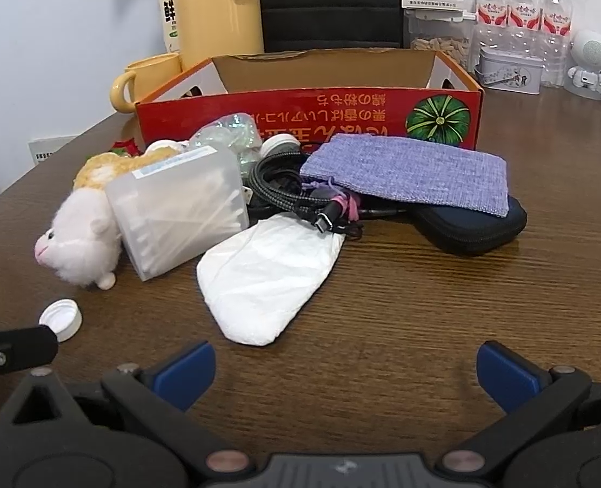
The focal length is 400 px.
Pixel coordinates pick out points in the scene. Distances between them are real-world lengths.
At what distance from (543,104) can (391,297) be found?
0.493 metres

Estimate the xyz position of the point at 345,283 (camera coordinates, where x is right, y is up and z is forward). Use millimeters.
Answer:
(26, -23, 233)

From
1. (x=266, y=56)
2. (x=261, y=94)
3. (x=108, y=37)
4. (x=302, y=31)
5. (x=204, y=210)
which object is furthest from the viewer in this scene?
(x=108, y=37)

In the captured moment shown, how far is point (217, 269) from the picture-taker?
0.762 feet

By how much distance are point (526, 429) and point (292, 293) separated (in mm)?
165

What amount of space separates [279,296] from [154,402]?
14.1 cm

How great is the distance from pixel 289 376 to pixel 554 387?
0.133m

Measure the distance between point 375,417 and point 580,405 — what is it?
0.348ft

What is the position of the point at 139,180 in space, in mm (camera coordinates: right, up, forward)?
(-97, 38, 225)

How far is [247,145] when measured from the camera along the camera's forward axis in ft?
0.996

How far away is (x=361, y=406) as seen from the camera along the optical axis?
0.167 metres

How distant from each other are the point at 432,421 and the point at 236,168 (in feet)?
0.609

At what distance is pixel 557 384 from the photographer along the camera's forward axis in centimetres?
7.3

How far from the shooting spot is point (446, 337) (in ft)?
0.630

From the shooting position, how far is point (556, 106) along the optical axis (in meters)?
0.504

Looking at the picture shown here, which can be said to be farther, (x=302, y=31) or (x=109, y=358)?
(x=302, y=31)

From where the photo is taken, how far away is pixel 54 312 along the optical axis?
0.726 ft

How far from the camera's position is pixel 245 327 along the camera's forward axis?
0.200 metres

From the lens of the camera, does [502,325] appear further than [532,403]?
Yes

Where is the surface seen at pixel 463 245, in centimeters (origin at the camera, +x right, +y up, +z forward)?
(9.9, -0.1, 23.1)

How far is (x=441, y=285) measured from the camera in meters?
0.223

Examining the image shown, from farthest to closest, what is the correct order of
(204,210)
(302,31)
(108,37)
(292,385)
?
(108,37), (302,31), (204,210), (292,385)

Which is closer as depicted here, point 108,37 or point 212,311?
point 212,311
